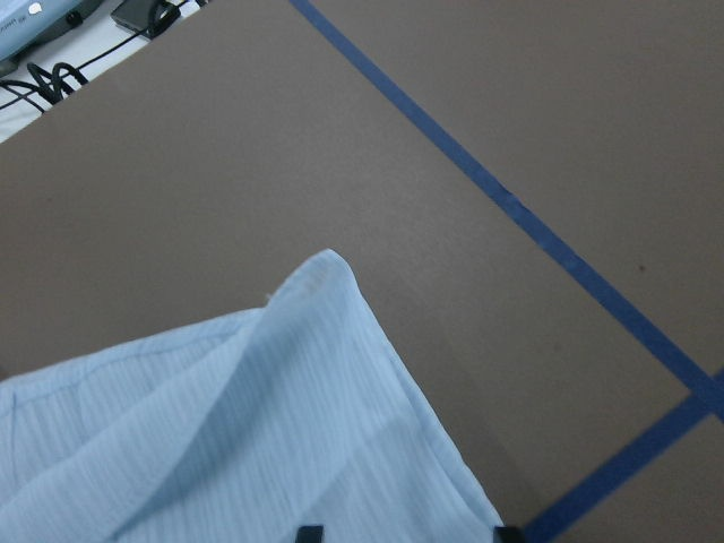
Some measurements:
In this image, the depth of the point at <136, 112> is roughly 362 mm.
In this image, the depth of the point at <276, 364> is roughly 242 mm.
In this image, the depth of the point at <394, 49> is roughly 334 mm.
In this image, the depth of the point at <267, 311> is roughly 247 mm.
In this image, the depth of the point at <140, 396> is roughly 268 mm.
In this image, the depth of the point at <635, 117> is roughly 276 mm.
